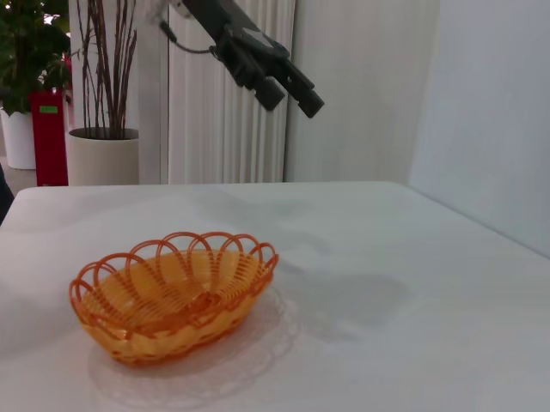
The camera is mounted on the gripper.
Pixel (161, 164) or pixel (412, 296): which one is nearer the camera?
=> pixel (412, 296)
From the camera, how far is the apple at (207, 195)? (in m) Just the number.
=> No apple visible.
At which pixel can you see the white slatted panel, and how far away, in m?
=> (223, 129), 1.56 m
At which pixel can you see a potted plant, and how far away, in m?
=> (103, 147), 1.95 m
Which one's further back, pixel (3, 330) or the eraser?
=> No eraser in view.
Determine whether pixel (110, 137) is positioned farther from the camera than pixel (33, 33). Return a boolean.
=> False
